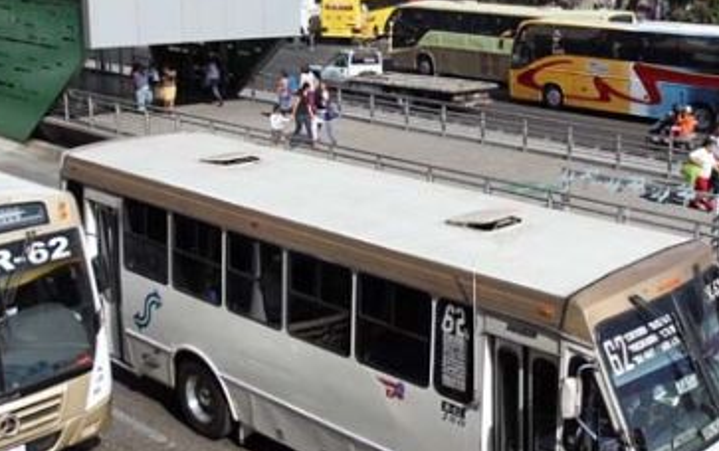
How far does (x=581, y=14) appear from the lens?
36276 millimetres

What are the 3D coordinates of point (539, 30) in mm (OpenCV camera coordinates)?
(5943, -6440, 35532)

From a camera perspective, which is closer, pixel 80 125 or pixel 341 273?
pixel 341 273

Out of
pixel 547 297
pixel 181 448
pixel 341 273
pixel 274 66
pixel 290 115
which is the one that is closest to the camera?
pixel 547 297

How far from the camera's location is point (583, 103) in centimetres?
3477

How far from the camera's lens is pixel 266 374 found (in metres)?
10.4

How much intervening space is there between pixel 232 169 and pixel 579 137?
14.3 m

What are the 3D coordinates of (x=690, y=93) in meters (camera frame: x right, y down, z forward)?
(9.73, -3.88, 31.36)

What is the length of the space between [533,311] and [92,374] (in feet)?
14.8

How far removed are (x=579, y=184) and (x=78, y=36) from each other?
1170cm

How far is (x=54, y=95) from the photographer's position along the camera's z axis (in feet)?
85.7

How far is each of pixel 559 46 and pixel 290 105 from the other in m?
12.2

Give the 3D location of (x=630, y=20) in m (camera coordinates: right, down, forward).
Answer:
(9.12, -6.90, 35.98)

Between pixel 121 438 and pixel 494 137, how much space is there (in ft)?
52.7

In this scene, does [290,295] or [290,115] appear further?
[290,115]

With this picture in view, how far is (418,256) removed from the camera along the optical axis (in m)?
8.87

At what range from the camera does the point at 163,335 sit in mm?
11762

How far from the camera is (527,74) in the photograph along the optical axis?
36.3 meters

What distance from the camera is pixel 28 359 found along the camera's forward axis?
9905 millimetres

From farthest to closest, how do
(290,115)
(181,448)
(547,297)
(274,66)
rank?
1. (274,66)
2. (290,115)
3. (181,448)
4. (547,297)

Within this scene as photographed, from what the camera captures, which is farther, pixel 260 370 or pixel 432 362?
pixel 260 370

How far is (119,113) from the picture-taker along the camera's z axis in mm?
27029

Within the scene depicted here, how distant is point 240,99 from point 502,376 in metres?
24.7
